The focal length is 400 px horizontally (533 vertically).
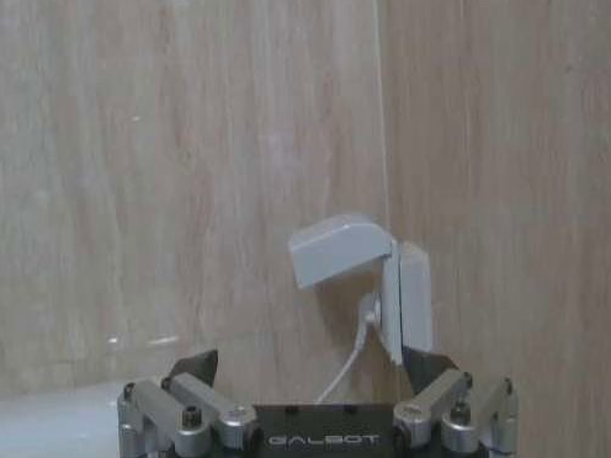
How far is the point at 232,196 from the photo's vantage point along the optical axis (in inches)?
22.29

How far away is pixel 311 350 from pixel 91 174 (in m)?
0.365

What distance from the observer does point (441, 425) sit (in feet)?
0.434

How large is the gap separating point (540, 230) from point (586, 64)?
0.078 meters

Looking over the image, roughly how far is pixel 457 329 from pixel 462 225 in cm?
7.7

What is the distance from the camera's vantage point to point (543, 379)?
0.256m

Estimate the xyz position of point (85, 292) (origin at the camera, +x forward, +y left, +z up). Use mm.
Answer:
(560, 317, -68)

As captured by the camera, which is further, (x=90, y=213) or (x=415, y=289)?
(x=90, y=213)

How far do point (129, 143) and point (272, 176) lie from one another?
0.668 ft

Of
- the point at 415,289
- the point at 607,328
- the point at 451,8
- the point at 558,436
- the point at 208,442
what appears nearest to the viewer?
the point at 208,442

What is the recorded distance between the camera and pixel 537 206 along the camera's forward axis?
25.2 cm

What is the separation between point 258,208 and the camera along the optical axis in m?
0.569

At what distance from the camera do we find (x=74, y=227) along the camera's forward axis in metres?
0.554

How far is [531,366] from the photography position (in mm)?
268

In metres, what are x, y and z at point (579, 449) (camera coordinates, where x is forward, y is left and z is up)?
(0.228, -0.158, -0.096)

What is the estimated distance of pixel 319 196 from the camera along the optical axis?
22.57 inches

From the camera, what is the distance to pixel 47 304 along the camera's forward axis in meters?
0.558

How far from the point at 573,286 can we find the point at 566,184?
0.143 ft

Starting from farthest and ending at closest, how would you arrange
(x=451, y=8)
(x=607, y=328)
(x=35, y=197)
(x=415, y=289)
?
(x=35, y=197)
(x=415, y=289)
(x=451, y=8)
(x=607, y=328)

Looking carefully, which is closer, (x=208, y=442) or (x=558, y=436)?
(x=208, y=442)

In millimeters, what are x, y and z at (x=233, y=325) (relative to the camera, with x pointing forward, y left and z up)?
(575, 106, -105)

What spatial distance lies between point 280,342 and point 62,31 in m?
0.446

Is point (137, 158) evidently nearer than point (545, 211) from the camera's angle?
No
